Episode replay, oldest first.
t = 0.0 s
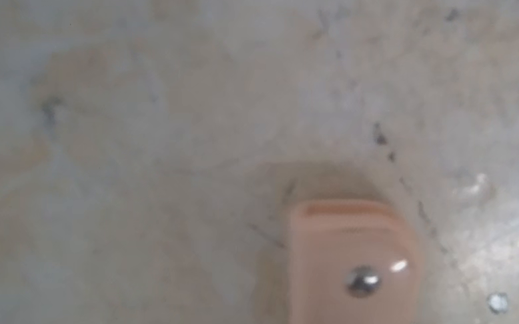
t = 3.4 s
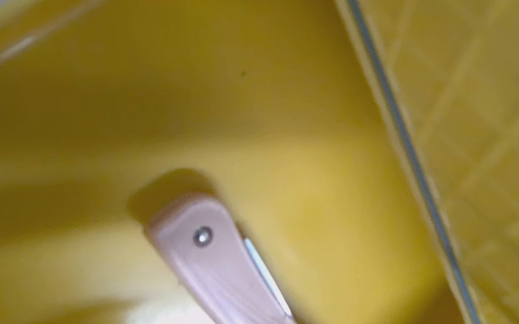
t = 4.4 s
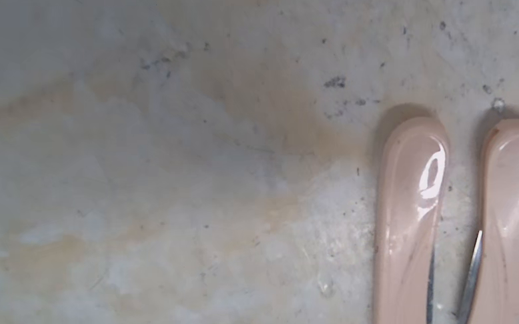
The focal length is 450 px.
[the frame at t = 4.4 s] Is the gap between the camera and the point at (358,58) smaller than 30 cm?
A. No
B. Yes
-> B. Yes
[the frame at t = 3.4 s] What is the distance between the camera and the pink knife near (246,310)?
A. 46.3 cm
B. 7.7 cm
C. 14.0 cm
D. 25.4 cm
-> C. 14.0 cm
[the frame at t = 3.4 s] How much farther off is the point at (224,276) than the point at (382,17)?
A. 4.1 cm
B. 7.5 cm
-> B. 7.5 cm
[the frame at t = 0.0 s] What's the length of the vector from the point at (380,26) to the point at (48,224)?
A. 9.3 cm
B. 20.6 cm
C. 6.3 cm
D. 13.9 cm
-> C. 6.3 cm
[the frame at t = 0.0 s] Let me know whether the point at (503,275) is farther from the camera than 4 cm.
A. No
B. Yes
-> B. Yes
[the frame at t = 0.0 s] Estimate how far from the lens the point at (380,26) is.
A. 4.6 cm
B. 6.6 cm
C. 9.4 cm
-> B. 6.6 cm
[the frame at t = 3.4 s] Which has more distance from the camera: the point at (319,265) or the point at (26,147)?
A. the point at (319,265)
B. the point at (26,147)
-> A. the point at (319,265)
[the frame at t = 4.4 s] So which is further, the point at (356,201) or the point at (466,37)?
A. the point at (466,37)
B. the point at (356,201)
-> B. the point at (356,201)
